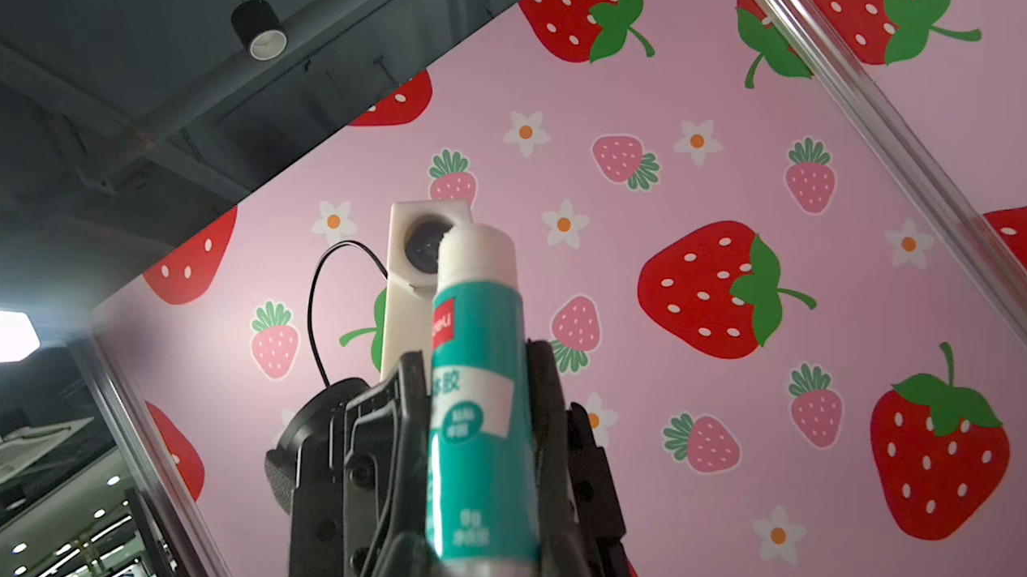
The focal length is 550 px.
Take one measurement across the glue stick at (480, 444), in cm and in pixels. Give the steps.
Physical size ≈ 1.8 cm
Opposite edges: (430, 445), (532, 443)
Size in pixels = √((532 − 430)² + (445 − 443)²) = 102 px
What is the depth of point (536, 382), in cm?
11.5
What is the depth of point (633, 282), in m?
0.704
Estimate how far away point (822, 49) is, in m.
0.713
